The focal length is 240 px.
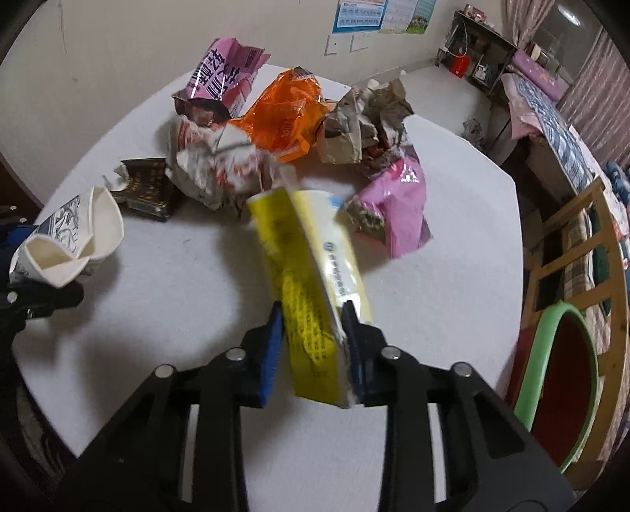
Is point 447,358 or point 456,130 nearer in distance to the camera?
point 447,358

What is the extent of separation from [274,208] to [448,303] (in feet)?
0.492

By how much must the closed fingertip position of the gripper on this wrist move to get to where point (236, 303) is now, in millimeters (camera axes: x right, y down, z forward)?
(-52, 0, 23)

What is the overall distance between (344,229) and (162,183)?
0.148 metres

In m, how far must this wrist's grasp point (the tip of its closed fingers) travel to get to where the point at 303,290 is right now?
0.024

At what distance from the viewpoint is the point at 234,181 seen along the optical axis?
14.0cm

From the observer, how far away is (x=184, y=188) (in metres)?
0.144

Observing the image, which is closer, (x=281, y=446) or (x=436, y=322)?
(x=281, y=446)

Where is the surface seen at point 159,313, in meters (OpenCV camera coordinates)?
(-0.107, 0.046, 0.140)

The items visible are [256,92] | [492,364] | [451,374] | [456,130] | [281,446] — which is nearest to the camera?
[451,374]

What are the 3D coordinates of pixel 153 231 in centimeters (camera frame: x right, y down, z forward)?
(-12.8, -1.3, 16.5)

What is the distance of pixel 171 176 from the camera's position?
0.142 metres

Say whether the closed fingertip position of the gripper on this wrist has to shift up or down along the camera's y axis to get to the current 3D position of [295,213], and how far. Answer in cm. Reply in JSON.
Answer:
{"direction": "up", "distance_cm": 5.4}

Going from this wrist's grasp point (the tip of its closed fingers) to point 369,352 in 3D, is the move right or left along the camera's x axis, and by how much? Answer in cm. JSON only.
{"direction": "right", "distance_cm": 1.9}

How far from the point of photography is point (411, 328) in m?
0.158

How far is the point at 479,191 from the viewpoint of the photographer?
0.231m

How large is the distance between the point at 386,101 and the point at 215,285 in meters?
0.182

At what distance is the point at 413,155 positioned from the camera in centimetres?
18.2

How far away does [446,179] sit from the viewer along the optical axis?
228mm

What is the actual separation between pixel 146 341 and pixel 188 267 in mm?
64

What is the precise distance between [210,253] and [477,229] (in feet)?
0.807

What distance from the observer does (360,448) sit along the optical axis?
0.118 metres

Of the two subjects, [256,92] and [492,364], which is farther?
[256,92]

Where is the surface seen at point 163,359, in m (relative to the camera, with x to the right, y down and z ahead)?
(-0.100, 0.075, 0.127)

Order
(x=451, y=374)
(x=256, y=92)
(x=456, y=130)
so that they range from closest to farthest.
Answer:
(x=451, y=374) → (x=256, y=92) → (x=456, y=130)

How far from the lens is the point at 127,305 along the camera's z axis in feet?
0.452

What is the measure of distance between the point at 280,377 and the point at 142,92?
560mm
